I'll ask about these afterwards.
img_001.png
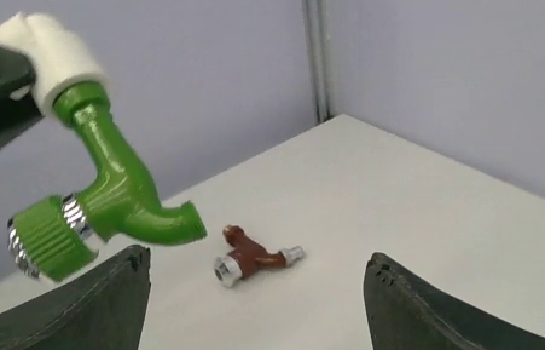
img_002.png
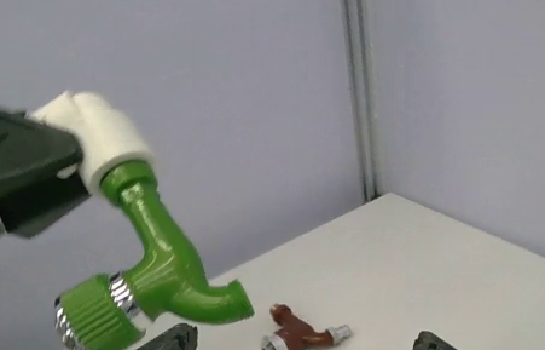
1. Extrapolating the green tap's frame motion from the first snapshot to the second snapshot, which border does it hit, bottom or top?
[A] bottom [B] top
[A] bottom
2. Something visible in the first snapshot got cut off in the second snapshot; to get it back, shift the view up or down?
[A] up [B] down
[B] down
